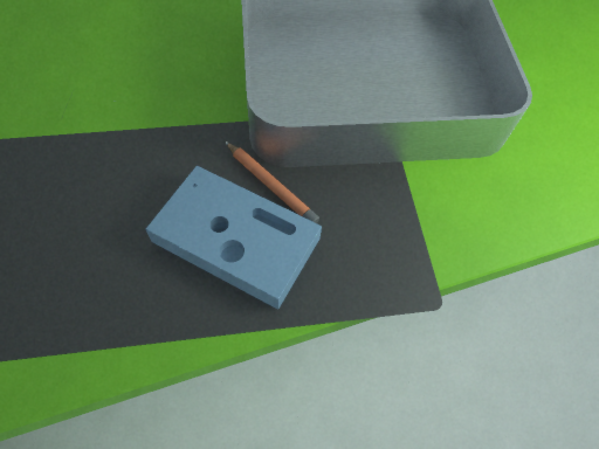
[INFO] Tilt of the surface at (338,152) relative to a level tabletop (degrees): 90
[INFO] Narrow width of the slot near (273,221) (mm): 12
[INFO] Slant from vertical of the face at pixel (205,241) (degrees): 90
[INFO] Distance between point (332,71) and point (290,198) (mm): 195
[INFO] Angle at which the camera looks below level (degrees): 61
